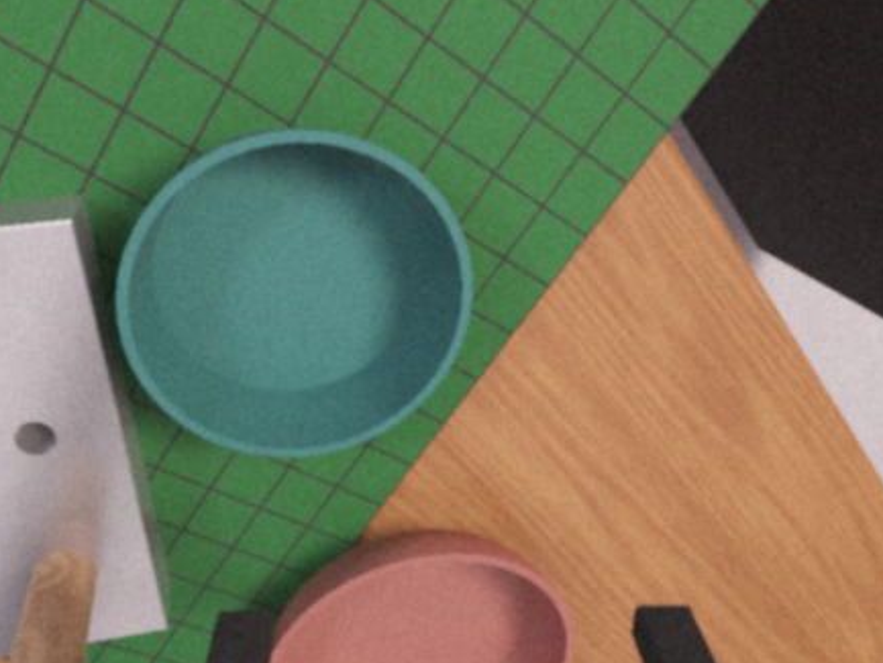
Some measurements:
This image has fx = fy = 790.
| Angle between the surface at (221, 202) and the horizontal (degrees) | 0 |
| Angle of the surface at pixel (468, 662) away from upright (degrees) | 90 |
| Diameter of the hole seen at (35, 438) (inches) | 0.5 |
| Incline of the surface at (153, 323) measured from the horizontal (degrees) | 78 |
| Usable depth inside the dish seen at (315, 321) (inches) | 1.0 |
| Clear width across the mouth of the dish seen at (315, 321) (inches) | 3.6 |
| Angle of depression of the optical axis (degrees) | 59 |
